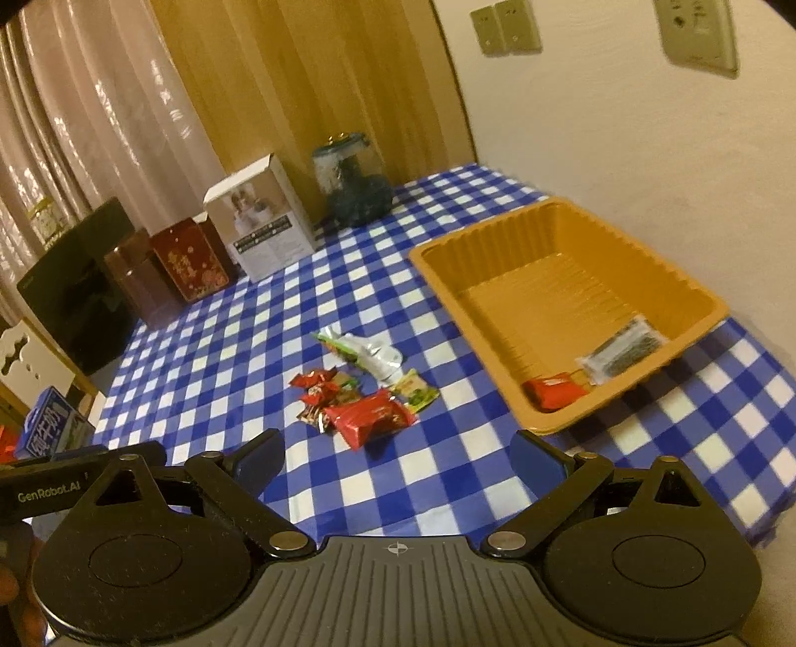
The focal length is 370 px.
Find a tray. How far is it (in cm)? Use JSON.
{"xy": [537, 284], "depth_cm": 40.1}
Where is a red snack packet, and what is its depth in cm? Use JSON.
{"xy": [374, 414], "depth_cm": 30.9}
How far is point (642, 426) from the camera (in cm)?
24.2
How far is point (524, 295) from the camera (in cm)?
39.5
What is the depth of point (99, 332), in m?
0.870
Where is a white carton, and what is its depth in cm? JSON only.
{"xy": [255, 210], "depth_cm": 55.7}
